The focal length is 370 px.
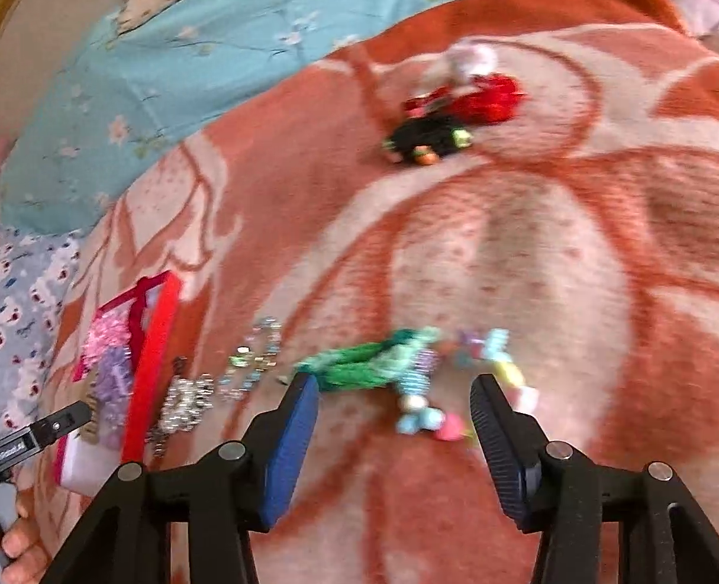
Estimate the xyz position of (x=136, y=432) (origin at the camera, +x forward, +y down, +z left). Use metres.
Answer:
(0.296, 0.139, 0.225)

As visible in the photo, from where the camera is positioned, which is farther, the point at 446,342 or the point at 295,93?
the point at 295,93

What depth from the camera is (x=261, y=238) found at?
36.5 cm

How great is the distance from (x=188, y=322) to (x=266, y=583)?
31.8 cm

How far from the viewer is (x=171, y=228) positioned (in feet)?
1.695

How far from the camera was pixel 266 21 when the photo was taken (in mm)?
441

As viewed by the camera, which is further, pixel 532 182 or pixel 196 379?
pixel 196 379

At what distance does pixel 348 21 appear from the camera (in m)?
0.448

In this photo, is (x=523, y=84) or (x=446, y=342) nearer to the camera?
(x=446, y=342)

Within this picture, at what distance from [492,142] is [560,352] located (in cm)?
18.0

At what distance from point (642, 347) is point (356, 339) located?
15.5 centimetres

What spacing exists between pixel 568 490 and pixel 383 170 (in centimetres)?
27.9

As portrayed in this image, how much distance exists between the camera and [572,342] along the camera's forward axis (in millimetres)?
138

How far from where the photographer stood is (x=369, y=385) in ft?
0.556

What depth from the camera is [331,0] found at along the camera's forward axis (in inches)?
16.75

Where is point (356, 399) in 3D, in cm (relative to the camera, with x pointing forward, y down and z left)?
(18.1, 5.5, 0.2)

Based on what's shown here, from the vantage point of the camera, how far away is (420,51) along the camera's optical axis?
0.401 metres
